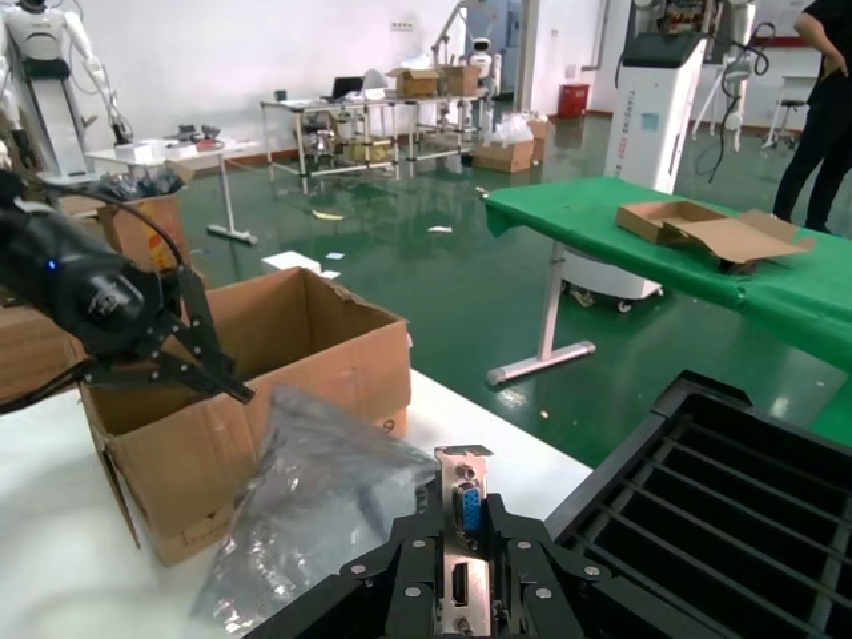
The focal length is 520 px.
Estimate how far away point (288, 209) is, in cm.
403.6
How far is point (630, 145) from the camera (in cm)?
231.2
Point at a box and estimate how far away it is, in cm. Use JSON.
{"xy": [184, 451], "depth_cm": 46.5}
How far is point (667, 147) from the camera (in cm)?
223.7
